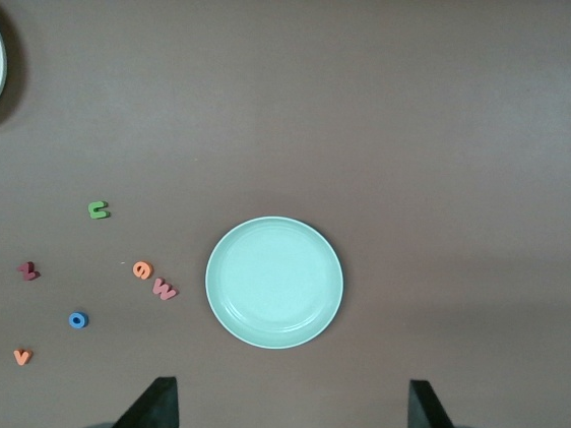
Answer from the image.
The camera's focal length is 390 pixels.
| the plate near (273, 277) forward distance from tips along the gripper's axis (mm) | 421 |
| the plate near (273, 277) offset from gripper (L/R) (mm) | left by 58 |
